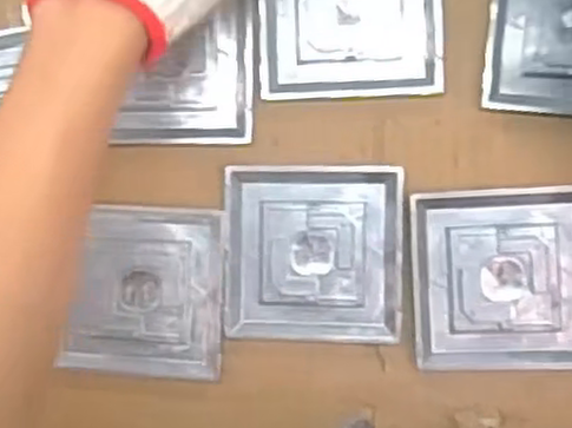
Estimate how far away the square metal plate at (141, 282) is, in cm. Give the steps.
Edges: (140, 206), (140, 377)
Physical size ≈ 9.2 cm
Size in the image = 377 - 206 = 171 px
Focal length ≈ 830 px
Depth = focal length × physical size / size in the image = 830 × 9.2 / 171 = 44.7 cm
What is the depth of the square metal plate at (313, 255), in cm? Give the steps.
Edges: (226, 255), (402, 255)
Physical size ≈ 9.1 cm
Size in the image = 402 - 226 = 176 px
Depth = focal length × physical size / size in the image = 830 × 9.1 / 176 = 42.9 cm
